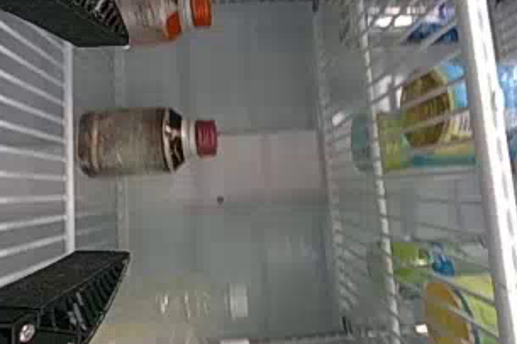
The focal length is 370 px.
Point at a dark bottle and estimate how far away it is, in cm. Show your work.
Location: (133, 139)
Endpoints: (78, 141), (216, 141)
Apparent span = 216 - 78 = 138 px
True span ≈ 12.5 cm
Depth = focal length · true span / apparent span = 370 · 12.5 / 138 = 33.5 cm
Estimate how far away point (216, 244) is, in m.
0.506
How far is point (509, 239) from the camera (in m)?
0.174
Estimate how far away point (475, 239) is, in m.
0.363
